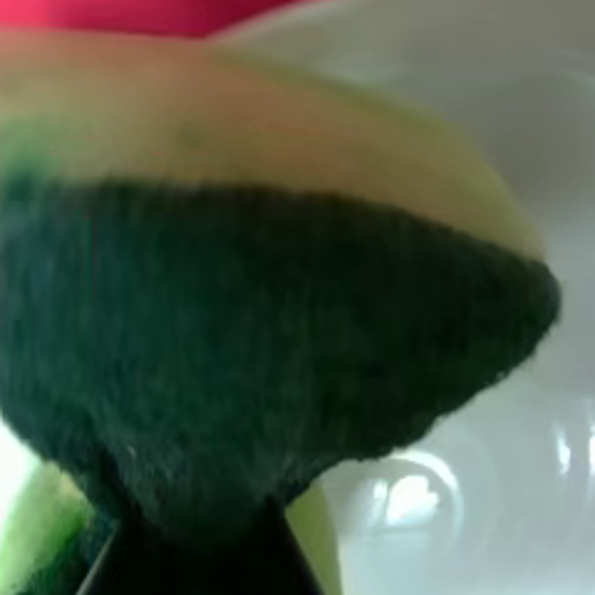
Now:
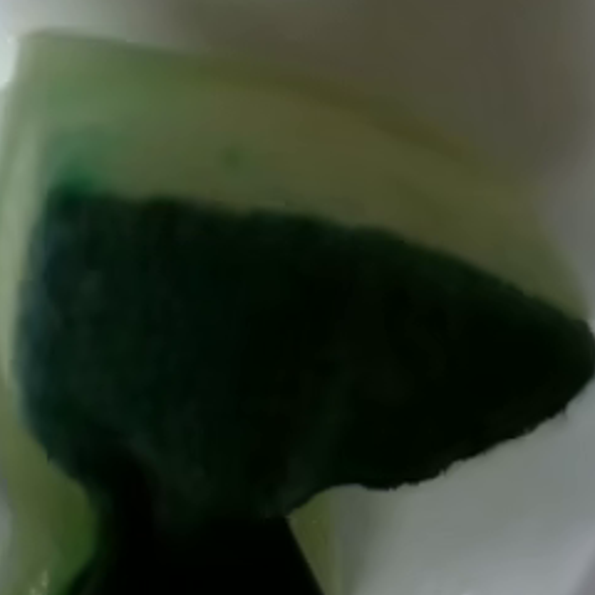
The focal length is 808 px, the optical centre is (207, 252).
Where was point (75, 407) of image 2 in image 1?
moved
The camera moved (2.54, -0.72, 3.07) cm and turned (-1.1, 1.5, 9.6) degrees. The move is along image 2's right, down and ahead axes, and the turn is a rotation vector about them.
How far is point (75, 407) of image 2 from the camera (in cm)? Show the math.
In image 1: it moved, so can't triangulate
Depth ≈ 8.9 cm
